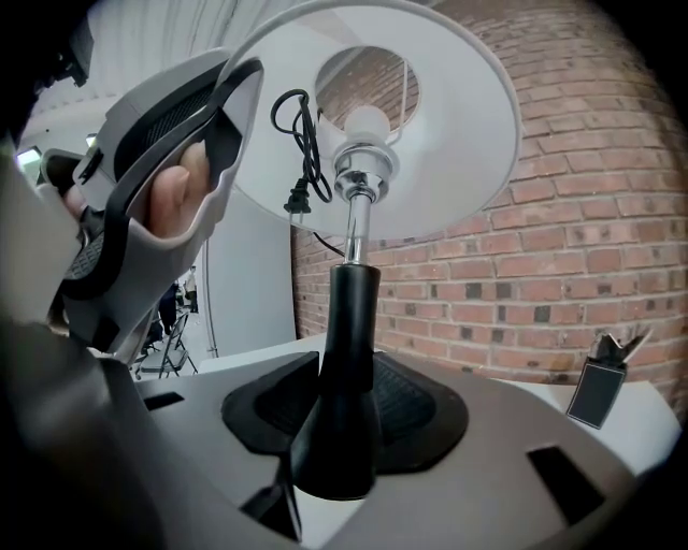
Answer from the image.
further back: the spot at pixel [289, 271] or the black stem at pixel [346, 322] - the spot at pixel [289, 271]
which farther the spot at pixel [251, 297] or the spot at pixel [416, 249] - the spot at pixel [251, 297]
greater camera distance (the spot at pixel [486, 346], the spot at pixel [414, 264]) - the spot at pixel [414, 264]
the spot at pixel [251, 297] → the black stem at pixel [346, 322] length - 931 mm
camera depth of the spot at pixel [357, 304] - 98 mm
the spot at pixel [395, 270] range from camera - 548 mm
